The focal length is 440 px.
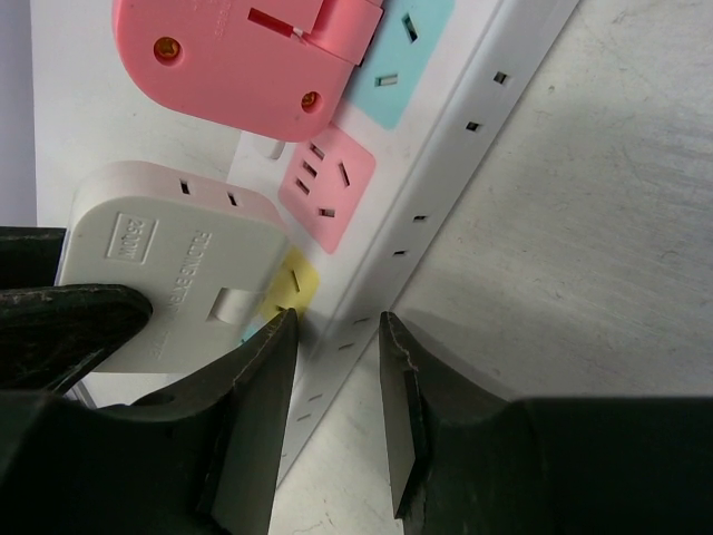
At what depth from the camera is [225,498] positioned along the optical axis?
0.231ft

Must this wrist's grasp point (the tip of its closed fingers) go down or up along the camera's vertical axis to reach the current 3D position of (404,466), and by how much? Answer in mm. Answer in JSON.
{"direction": "down", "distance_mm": 18}

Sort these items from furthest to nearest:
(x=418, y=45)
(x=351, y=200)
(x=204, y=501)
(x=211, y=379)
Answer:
(x=351, y=200), (x=418, y=45), (x=211, y=379), (x=204, y=501)

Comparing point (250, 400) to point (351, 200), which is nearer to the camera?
point (250, 400)

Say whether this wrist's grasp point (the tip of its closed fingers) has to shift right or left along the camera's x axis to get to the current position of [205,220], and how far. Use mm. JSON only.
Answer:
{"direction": "left", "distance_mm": 32}

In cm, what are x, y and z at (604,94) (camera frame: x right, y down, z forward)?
(6.2, -4.5, 10.8)

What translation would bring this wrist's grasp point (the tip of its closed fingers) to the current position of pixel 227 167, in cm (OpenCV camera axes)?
(-6.2, -7.3, 8.0)

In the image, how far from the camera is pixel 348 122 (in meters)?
0.125

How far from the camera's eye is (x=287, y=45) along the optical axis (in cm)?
10.3

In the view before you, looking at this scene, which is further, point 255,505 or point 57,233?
point 57,233

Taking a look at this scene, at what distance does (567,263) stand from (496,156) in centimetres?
3.7

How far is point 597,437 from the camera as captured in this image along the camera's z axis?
0.032m

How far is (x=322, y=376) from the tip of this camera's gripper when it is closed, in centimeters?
2.5

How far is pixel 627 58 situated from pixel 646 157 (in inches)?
0.96

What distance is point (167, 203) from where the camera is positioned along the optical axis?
0.103 m

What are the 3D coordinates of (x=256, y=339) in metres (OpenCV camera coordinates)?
(-0.026, 0.017, 0.114)

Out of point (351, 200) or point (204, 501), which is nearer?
point (204, 501)

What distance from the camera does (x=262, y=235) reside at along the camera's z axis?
0.120 m

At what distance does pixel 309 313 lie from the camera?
14.7 centimetres

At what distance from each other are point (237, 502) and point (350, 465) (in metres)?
0.118

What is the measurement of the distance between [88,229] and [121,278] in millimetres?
17

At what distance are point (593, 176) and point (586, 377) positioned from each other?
0.053 metres

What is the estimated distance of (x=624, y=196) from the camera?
107 mm

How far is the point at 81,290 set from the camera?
0.350 ft

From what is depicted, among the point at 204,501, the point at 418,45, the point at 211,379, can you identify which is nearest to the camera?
the point at 204,501

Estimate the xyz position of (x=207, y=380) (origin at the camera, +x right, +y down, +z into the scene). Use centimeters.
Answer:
(-3.0, 2.1, 8.7)

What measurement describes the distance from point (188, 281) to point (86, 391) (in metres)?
0.438
